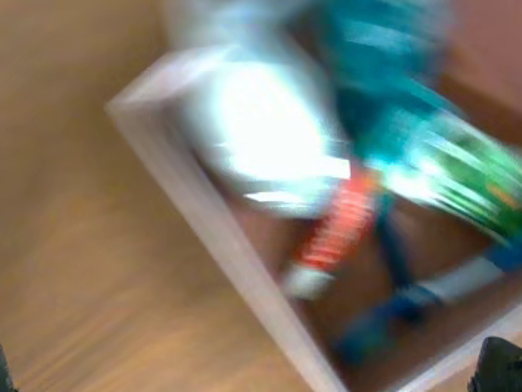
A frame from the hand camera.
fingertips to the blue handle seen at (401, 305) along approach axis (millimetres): 174
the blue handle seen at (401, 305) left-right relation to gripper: right
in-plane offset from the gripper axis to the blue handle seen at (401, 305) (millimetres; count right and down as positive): [99, 125]
